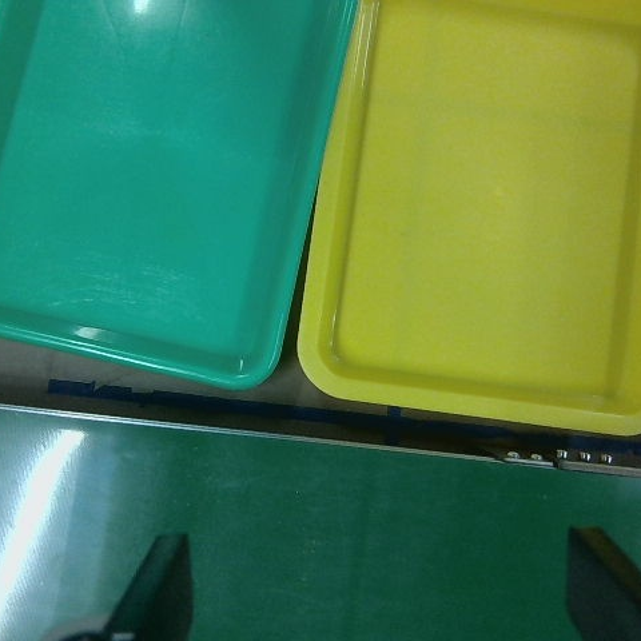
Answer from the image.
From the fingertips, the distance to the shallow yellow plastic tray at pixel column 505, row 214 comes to 14 inches.
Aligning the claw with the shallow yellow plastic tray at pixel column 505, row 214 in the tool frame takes 5 inches to the right and 4 inches up.
